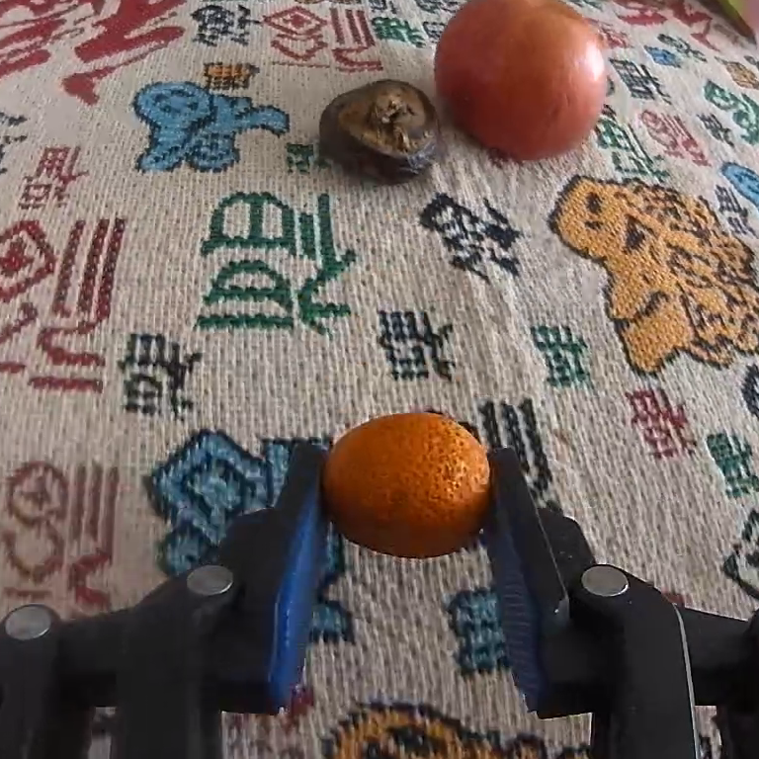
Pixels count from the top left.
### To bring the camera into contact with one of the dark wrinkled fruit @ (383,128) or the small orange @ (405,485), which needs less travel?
the small orange

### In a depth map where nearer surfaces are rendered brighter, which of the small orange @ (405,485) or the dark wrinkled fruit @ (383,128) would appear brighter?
the small orange

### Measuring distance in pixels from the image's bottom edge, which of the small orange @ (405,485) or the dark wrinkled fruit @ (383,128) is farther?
the dark wrinkled fruit

